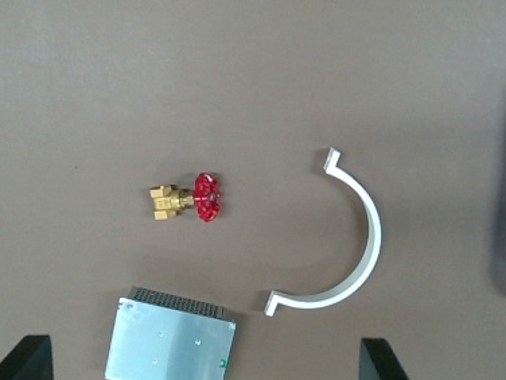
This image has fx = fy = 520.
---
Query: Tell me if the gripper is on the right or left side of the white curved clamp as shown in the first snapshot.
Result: Left
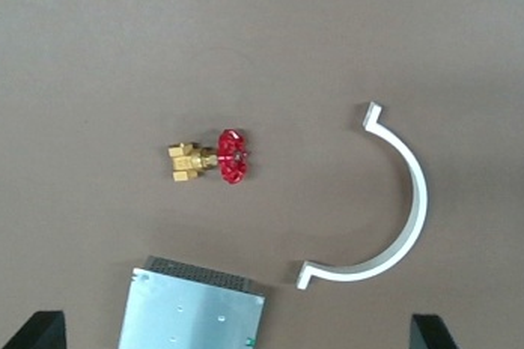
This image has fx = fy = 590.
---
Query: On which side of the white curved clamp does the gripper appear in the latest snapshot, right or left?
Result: Left
